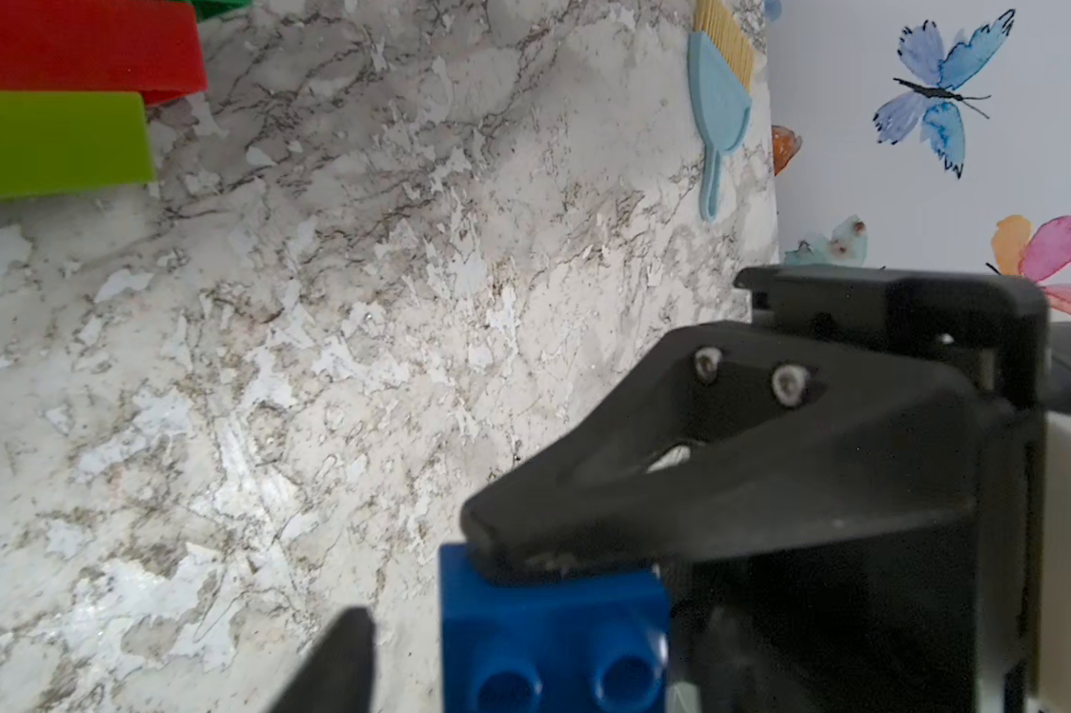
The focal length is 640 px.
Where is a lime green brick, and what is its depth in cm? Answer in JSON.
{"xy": [14, 143], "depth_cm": 12.7}
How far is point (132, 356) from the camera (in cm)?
17.4
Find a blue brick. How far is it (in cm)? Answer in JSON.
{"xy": [555, 654], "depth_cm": 7.9}
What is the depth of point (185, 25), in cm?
15.3
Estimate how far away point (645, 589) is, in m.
0.08
